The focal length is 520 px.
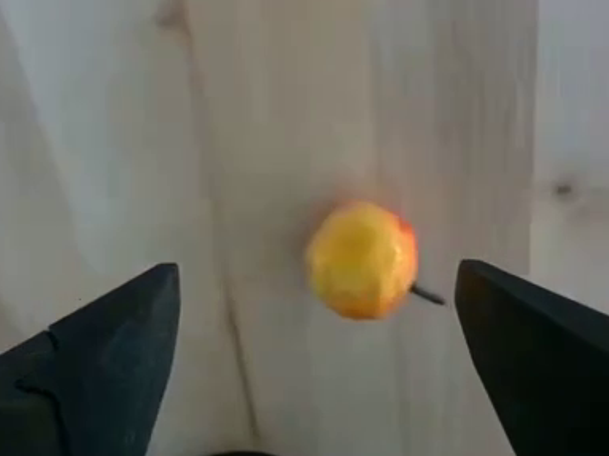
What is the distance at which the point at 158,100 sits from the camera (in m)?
0.136

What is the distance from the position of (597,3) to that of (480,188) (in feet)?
0.182

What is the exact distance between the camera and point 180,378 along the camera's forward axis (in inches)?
7.08

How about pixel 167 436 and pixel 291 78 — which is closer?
pixel 291 78

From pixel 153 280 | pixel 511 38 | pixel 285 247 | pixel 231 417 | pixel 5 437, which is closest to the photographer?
pixel 5 437

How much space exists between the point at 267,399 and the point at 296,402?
0.41 inches

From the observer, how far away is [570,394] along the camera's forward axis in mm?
79

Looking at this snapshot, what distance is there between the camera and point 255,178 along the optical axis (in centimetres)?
14.8

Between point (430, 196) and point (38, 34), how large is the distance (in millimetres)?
115

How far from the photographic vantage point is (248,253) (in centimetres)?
15.8

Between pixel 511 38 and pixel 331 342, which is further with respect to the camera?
pixel 331 342

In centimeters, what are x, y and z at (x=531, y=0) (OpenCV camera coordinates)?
(5.8, -5.8, 13.1)

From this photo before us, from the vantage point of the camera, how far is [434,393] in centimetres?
18.7

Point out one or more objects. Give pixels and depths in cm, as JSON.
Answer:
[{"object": "yellow-orange fruit", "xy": [363, 259], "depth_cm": 14.1}]

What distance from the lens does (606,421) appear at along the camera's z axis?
7.3 cm

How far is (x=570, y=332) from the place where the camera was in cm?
7.8

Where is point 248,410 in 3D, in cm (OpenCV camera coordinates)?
(-2.0, 6.5, 18.8)

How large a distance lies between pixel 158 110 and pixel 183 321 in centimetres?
7.0
